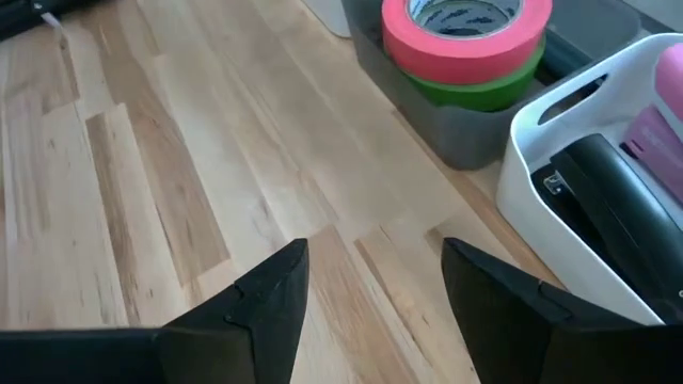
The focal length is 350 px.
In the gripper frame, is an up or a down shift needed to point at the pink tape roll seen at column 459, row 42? up
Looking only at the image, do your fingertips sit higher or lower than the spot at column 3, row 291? higher
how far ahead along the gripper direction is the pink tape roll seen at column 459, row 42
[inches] 6.3 in
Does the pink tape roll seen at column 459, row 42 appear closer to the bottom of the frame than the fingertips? no
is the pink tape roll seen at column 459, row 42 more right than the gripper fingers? yes
